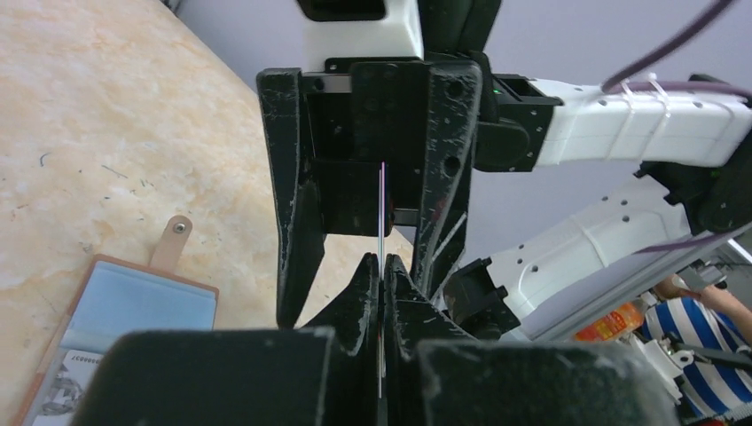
How far forward until the jaws are level with the card holder at (134, 297)?
Answer: Approx. 0.058 m.
Side of the card holder at (134, 297) with respect to the end effector: left or right?
Answer: Left.
